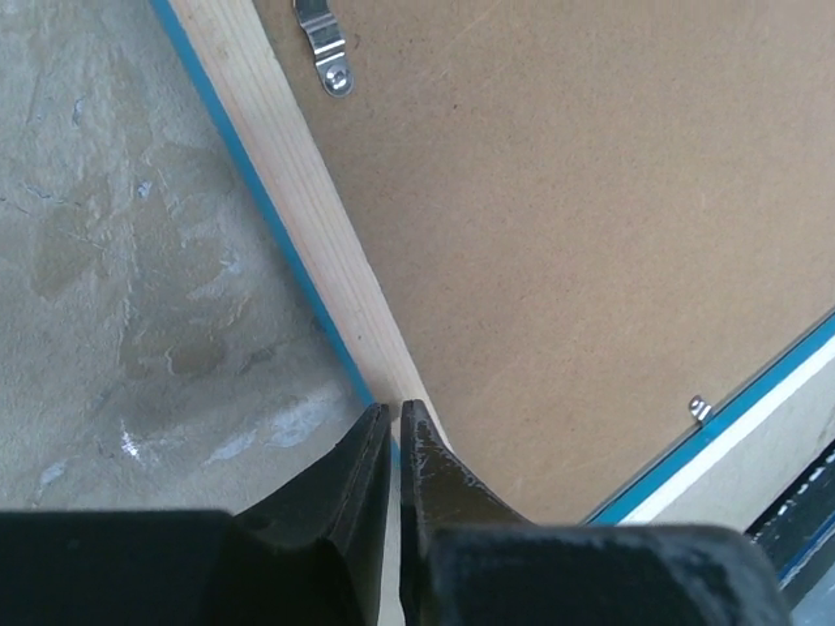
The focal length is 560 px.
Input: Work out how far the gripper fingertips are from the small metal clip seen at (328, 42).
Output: 9.2cm
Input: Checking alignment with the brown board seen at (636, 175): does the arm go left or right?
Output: Right
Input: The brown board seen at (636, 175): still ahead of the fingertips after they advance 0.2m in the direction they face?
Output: No
